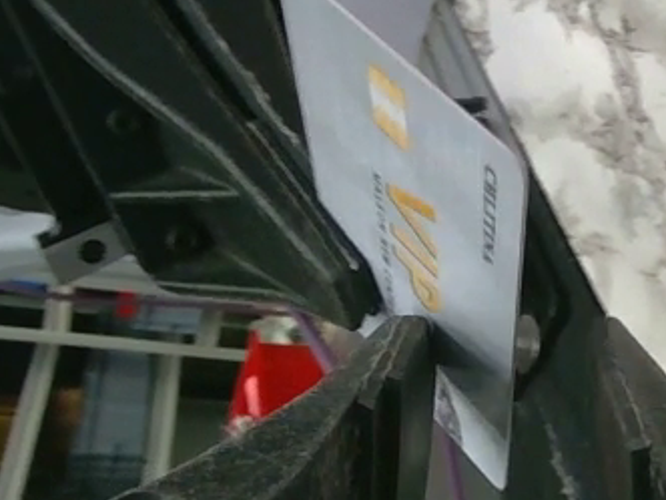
Input: Which is nearest the camera out of the point at (402, 402) and the point at (470, 61)?
Output: the point at (402, 402)
Input: Which is nearest the camera out of the point at (109, 398) and the point at (271, 167)?
Output: the point at (271, 167)
Input: Which is nearest the camera out of the point at (59, 137) and the point at (237, 183)?
Output: the point at (237, 183)
Input: The point at (55, 420) — depth? Roughly is fine.
Output: approx. 2622 millimetres
